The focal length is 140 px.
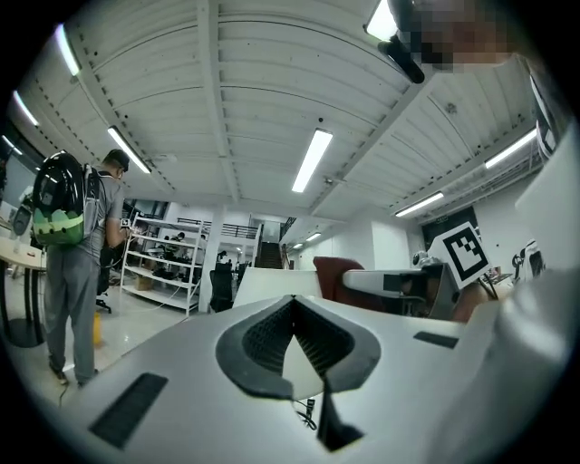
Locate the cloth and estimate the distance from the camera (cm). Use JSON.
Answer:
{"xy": [337, 276], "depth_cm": 18.7}

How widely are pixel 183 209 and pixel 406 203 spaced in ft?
26.944

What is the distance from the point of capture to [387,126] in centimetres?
118.5

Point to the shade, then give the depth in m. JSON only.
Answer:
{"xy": [264, 284], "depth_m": 0.193}

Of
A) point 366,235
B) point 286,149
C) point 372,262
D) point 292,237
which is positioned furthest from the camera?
point 292,237

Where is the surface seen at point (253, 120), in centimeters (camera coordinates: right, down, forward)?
(-48.5, -144.1, 146.9)

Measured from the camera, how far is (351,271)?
0.178 metres

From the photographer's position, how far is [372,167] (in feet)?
6.653

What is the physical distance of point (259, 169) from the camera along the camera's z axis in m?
2.413

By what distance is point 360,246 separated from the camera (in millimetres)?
3221

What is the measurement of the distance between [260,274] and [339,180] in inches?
91.46

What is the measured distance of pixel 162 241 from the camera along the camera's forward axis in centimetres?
228.0

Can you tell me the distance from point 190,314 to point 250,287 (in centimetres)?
315.3

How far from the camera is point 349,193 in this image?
9.329 ft

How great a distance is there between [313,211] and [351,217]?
1.212 meters

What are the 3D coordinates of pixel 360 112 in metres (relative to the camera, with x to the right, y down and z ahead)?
(0.836, -1.413, 1.234)

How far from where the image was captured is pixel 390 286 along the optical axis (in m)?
0.139

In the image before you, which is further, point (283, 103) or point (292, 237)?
point (292, 237)
